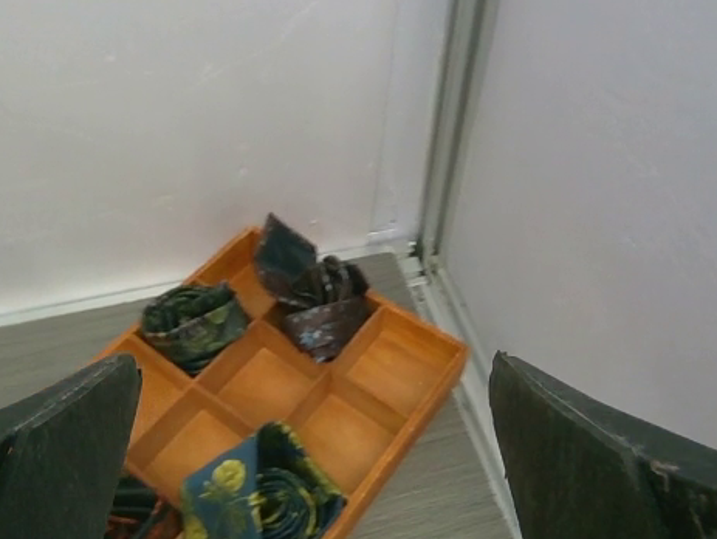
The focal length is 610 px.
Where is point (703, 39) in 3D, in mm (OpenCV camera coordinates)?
(168, -112, 310)

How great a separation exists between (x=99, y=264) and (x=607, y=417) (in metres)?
0.594

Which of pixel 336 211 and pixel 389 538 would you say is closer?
pixel 389 538

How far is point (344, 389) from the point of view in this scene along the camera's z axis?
52.7 cm

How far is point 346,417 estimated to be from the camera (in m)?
0.534

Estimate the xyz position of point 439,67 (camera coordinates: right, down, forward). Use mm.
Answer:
(71, -179, 554)

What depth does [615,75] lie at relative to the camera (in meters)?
0.374

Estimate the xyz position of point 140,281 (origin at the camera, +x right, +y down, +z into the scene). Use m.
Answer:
(-0.236, 0.013, 0.644)

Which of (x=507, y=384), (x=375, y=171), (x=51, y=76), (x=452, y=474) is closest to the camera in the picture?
(x=507, y=384)

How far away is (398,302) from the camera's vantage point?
628 millimetres

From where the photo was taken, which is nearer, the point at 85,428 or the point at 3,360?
the point at 85,428

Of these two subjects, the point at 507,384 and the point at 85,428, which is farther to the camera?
the point at 507,384

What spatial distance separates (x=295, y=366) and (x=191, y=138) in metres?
0.227

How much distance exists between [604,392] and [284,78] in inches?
13.97

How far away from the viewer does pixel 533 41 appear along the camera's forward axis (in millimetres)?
453

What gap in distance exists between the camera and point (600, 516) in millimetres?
92

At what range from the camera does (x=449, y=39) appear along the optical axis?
1.723 feet

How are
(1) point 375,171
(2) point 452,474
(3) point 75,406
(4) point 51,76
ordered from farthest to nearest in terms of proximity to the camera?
(1) point 375,171 → (2) point 452,474 → (4) point 51,76 → (3) point 75,406

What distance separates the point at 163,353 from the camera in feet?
1.711

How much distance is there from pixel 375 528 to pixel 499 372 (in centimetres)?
37.8

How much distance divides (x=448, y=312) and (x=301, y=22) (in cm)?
33.4

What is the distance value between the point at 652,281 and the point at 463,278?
0.292 m

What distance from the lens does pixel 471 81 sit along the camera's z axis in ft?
1.788
